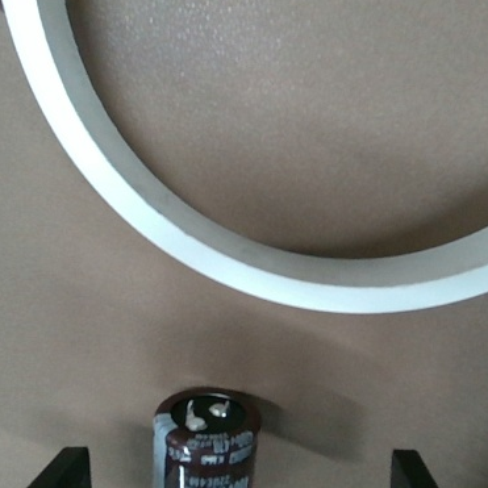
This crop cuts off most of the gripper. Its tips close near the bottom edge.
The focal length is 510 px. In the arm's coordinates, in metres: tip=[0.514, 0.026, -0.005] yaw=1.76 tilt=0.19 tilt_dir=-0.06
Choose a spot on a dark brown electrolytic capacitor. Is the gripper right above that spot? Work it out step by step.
Dark brown electrolytic capacitor: at (204, 480)
Spot straight below the gripper: (240, 477)
Error right in the picture ≈ -0.007 m
Error up in the picture ≈ 0.016 m
Picture right, in the arm's axes = (cos(yaw), sin(yaw)) = (cos(1.76), sin(1.76)) = (-0.188, 0.982)
Picture up, in the arm's axes = (-sin(yaw), cos(yaw)) = (-0.982, -0.188)
Move = error right × picture right + error up × picture up = -0.007 × (-0.188, 0.982) + 0.016 × (-0.982, -0.188) = (-0.014, -0.010) m
New position = tip + move = (0.514, 0.026) + (-0.014, -0.010) = (0.500, 0.016) m
Length of the move = √((-0.014)² + (-0.010)²) = 0.017 m
Lined up (within 0.02 m)? 0.017 < 0.02, so yes
